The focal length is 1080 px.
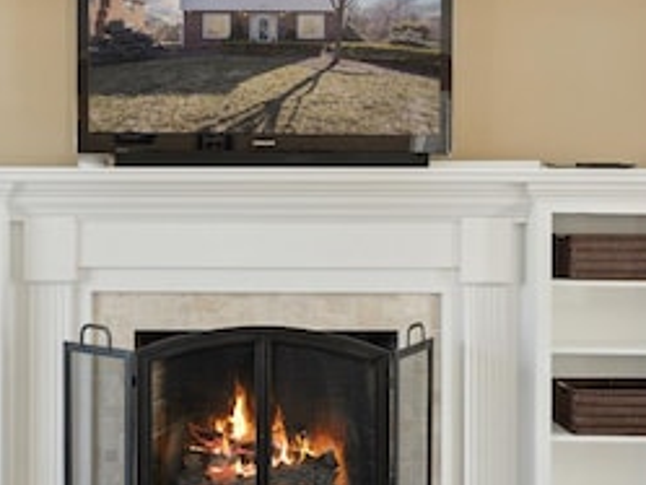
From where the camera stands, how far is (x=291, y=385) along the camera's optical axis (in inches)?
130

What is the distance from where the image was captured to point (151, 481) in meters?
3.28

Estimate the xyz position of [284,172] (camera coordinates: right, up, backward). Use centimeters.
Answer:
(-13, 23, -347)

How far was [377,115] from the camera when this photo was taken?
3.68m

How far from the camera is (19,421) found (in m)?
3.59

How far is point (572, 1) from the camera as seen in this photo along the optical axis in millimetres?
3811

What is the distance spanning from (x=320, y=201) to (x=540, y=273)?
0.75 metres

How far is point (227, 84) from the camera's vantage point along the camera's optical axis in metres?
3.66

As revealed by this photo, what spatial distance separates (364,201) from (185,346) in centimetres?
77

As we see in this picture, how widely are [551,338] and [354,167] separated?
878mm

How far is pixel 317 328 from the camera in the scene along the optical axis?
3.61m

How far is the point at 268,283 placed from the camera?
3.58m

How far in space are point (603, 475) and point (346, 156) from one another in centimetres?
144

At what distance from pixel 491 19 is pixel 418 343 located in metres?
1.19

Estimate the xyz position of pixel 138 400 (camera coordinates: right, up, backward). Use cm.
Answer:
(-56, -48, -325)

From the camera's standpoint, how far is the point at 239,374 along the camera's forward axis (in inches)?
130

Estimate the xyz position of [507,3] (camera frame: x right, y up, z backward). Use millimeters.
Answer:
(643, 838, -3802)

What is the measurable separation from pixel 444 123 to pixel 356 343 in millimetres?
884
